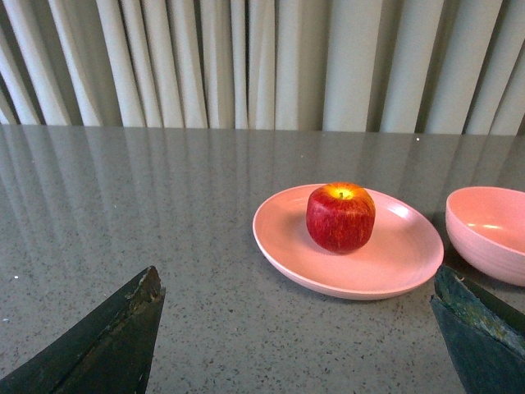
1. Quick one, camera's view: which side of the apple is farther from the gripper, right or left?
right
2. To get the apple farther from the gripper, should someone slide it right or left in the camera image?
right
3. Panning which way, right or left, would be a mistake if you want the bowl located at (484, 215) centred in the shot?
left
